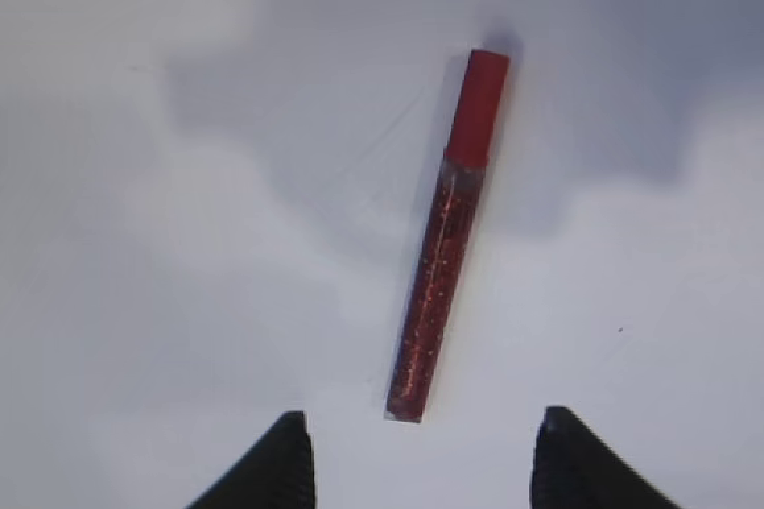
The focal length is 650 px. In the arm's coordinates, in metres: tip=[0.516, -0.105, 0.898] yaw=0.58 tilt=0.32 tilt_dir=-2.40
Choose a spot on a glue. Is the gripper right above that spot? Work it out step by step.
Glue: pixel (442, 252)
Going straight down, the gripper lands at: (513, 229)
Error right in the picture ≈ -0.020 m
Error up in the picture ≈ -0.006 m
Picture right, in the arm's axes = (cos(yaw), sin(yaw)) = (cos(0.58), sin(0.58)) = (0.836, 0.548)
Picture up, in the arm's axes = (-sin(yaw), cos(yaw)) = (-0.548, 0.836)
Move = error right · picture right + error up · picture up = -0.020 · (0.836, 0.548) + (-0.006) · (-0.548, 0.836) = (-0.013, -0.016) m
New position = tip + move = (0.516, -0.105) + (-0.013, -0.016) = (0.503, -0.121) m
Length of the move = √((-0.013)² + (-0.016)²) = 0.021 m
Lined up (within 0.02 m)? 0.021 ≥ 0.02, so no
